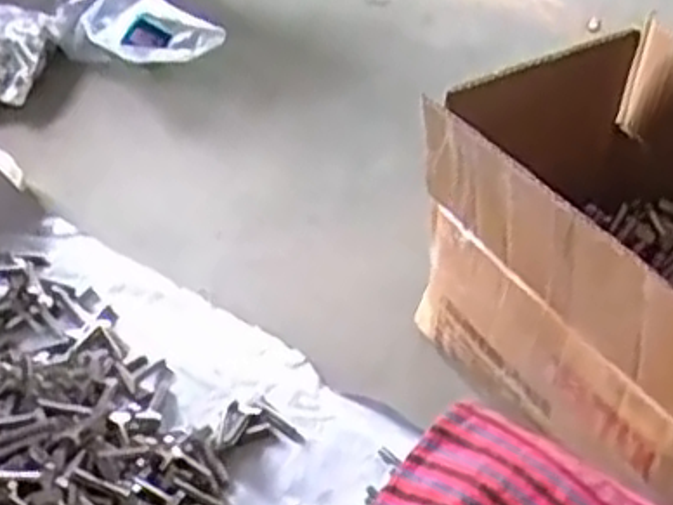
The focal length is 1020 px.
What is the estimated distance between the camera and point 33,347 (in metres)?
0.982

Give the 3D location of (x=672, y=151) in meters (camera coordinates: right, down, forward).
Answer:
(0.309, -0.093, 0.924)

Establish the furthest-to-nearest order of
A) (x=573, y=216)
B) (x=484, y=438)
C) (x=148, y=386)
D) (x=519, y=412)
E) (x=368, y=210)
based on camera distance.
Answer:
(x=368, y=210)
(x=148, y=386)
(x=519, y=412)
(x=573, y=216)
(x=484, y=438)

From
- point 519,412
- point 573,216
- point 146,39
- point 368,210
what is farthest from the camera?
point 146,39

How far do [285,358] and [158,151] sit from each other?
377 millimetres

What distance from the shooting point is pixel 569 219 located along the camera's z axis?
686 millimetres

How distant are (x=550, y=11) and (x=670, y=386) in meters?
0.833

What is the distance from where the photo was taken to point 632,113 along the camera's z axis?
0.919 meters

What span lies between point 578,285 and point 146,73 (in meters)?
0.805

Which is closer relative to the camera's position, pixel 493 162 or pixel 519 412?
pixel 493 162

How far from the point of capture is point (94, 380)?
0.940 meters

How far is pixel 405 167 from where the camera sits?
117.6 cm

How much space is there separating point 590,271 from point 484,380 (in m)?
0.224

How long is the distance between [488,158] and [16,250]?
565mm

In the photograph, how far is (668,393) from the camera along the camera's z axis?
0.664 m

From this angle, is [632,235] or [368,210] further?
[368,210]

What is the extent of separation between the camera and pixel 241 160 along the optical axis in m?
1.207

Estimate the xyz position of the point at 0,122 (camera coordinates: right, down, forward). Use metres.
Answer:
(-0.406, -0.157, 1.289)

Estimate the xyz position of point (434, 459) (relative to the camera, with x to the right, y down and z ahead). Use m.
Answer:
(0.039, 0.082, 0.399)

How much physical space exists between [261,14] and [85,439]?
818 millimetres

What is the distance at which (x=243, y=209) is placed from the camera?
46.27 inches

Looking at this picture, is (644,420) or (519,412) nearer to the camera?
(644,420)

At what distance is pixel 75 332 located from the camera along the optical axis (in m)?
1.002
